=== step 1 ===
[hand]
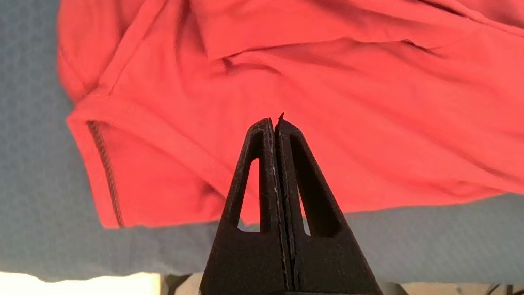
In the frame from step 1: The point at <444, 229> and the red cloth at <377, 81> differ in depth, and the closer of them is the red cloth at <377, 81>.
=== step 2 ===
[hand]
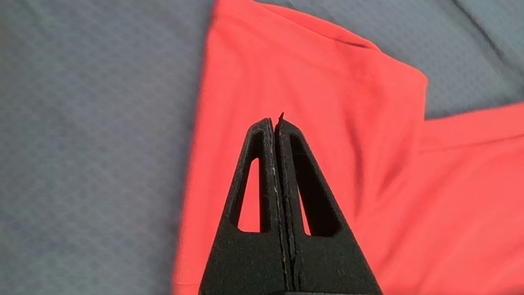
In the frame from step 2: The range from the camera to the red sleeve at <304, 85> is 22.3 centimetres.
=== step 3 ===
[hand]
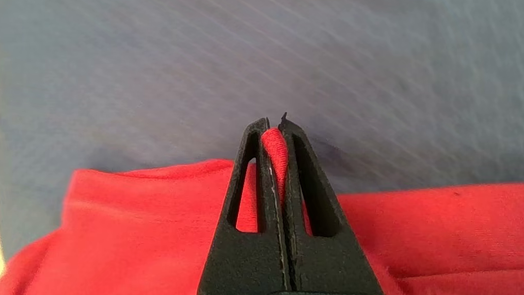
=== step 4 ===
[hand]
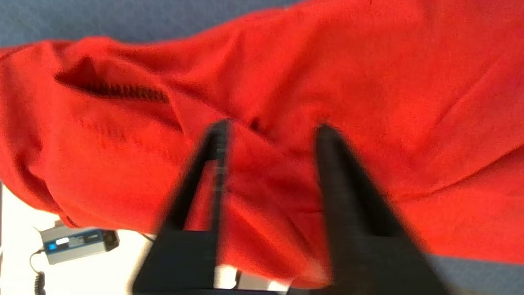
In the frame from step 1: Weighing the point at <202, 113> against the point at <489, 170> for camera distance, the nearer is the point at <202, 113>.
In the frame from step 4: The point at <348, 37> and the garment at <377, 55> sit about 1.5 centimetres from each other.
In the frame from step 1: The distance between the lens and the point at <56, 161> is 19.7 centimetres.
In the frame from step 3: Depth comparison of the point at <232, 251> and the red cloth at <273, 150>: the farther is the red cloth at <273, 150>.
